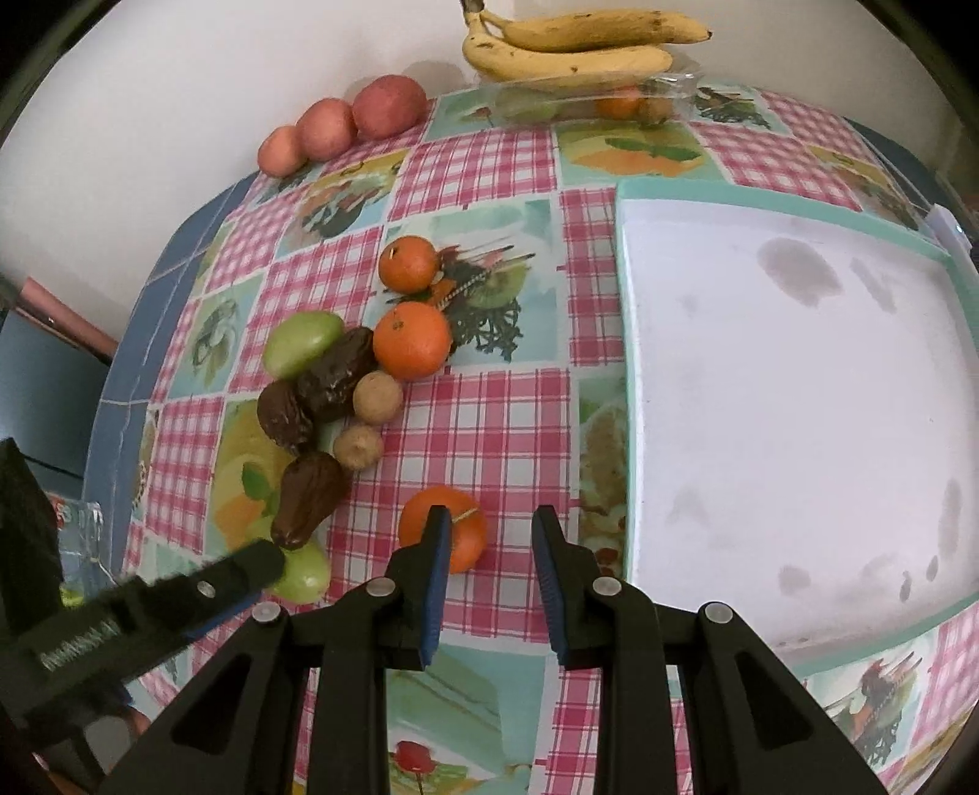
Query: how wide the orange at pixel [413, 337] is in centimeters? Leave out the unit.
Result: 3.8
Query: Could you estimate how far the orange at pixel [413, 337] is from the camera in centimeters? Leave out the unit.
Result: 16.6
